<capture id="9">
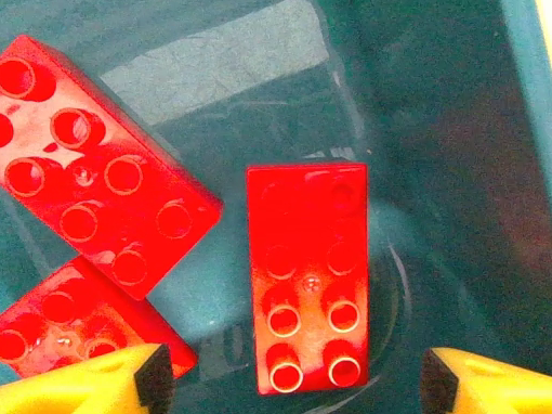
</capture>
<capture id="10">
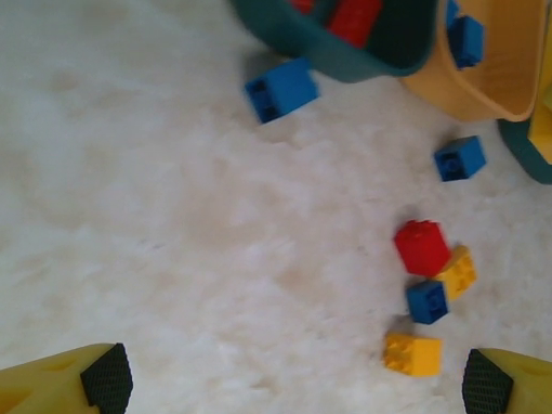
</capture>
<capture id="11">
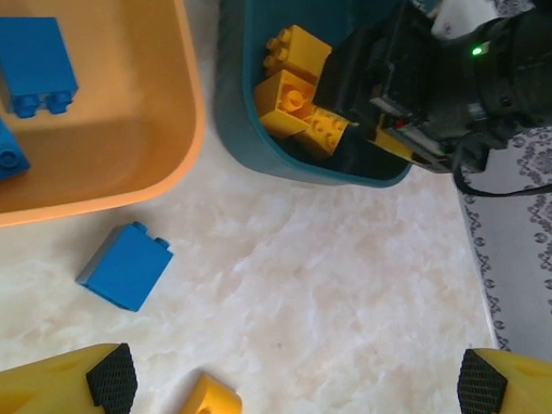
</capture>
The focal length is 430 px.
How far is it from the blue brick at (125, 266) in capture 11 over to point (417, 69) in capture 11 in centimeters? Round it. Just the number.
19
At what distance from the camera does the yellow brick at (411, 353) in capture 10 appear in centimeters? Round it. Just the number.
35
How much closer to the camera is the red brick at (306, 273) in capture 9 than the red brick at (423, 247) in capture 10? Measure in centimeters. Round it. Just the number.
25
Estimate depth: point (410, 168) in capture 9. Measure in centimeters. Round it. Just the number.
11
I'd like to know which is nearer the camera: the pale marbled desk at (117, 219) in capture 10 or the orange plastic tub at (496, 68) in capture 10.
pale marbled desk
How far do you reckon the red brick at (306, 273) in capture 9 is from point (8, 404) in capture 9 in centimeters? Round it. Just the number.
7
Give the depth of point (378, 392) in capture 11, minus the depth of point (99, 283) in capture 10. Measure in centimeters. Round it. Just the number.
12
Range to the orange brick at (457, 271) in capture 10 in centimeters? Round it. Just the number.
41
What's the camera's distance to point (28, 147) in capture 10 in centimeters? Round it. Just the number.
24
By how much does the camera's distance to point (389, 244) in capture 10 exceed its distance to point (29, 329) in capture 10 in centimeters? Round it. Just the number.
15
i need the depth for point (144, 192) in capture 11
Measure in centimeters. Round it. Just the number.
21
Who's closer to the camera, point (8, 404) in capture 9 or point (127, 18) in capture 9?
point (8, 404) in capture 9
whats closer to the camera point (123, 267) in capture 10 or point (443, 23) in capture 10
point (123, 267) in capture 10
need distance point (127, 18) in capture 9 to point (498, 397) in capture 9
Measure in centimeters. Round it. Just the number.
13
